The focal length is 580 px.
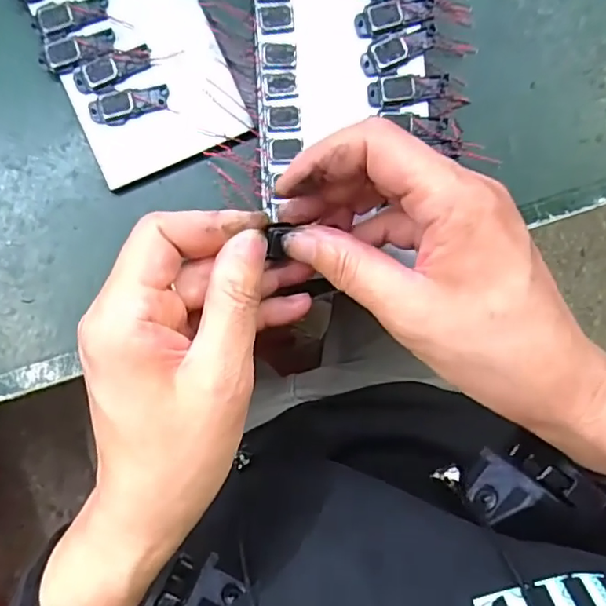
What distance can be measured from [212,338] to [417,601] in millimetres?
117

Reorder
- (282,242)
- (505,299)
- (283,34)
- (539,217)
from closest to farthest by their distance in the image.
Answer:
1. (505,299)
2. (282,242)
3. (283,34)
4. (539,217)

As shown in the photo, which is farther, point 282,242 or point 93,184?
point 93,184

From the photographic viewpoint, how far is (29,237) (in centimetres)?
29.7

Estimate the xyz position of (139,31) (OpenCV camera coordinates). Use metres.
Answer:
(-0.083, -0.138, 0.293)

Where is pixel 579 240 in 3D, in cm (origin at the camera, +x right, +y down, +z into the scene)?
(49.4, -11.1, 102.7)

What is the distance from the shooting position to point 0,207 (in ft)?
0.97

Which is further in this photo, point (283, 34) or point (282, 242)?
point (283, 34)

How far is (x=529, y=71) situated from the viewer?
31.0 centimetres

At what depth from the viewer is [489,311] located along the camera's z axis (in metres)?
0.20

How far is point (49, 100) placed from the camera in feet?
0.96

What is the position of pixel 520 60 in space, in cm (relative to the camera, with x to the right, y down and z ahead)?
(11.7, -13.1, 30.9)

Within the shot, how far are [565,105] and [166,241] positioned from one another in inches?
9.18

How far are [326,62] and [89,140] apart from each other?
0.12 m

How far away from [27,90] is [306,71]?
0.14m

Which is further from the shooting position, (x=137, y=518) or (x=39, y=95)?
(x=39, y=95)

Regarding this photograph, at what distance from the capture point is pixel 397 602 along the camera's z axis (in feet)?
0.66

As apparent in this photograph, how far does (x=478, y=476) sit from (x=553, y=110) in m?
0.20

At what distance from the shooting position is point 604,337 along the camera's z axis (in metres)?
1.02

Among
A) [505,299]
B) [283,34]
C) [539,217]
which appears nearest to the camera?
[505,299]

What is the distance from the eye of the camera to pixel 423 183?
0.658 ft

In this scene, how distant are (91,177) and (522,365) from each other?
0.23 m

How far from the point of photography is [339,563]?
21.6 centimetres
